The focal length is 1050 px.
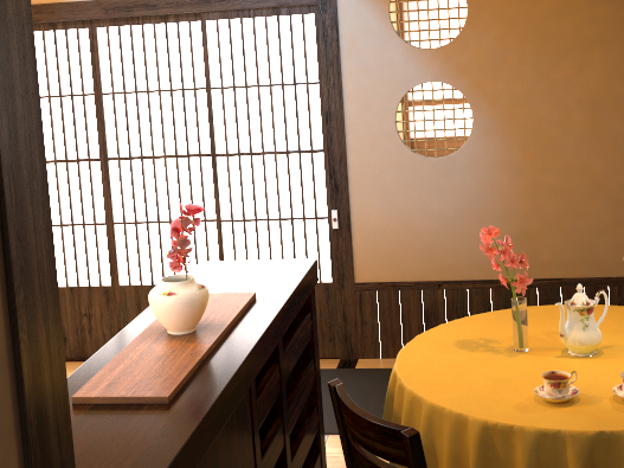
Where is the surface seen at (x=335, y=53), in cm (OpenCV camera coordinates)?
(13, -98, 567)

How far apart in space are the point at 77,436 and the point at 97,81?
146 inches

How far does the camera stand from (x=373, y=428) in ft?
8.70

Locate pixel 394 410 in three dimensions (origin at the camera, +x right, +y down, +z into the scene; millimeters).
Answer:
(287, 604, 3696)

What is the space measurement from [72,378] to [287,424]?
923 mm

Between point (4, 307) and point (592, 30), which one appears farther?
point (592, 30)

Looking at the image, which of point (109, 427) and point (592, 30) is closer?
point (109, 427)

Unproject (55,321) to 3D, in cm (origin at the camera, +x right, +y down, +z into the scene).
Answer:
(-50, 17, 208)

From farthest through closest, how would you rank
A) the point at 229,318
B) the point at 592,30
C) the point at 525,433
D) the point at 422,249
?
1. the point at 422,249
2. the point at 592,30
3. the point at 229,318
4. the point at 525,433

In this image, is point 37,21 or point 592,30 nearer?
point 592,30

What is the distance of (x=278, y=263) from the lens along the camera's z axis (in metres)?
4.24

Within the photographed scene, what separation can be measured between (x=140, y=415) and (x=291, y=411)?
1.15m

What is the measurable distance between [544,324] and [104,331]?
10.1ft

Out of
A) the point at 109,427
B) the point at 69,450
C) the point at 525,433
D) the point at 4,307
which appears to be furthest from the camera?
the point at 525,433

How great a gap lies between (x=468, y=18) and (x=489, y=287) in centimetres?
148

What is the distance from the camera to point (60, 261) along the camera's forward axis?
27.9ft

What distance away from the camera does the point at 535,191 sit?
5652 mm

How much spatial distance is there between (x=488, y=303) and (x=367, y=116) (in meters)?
1.23

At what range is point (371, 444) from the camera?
8.84ft

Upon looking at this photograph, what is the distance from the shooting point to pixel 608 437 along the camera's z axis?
10.2 feet

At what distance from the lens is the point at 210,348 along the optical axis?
10.5 feet

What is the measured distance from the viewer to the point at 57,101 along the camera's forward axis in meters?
8.28

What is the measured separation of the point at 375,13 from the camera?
5.59m
